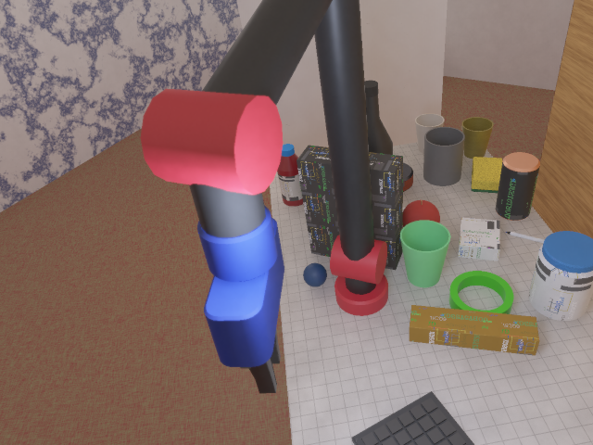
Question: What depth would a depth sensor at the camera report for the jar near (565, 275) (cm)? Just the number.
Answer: 67.7

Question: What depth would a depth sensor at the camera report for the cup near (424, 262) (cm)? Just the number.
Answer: 78.2

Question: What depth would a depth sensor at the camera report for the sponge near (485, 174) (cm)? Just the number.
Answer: 101.2

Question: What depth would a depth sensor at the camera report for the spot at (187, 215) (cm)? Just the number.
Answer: 265.3

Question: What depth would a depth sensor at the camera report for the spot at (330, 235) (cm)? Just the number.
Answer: 88.6

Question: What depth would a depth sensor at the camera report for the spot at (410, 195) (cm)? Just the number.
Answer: 104.2

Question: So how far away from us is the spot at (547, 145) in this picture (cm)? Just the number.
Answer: 124.6

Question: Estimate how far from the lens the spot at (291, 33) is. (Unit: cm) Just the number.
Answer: 39.1

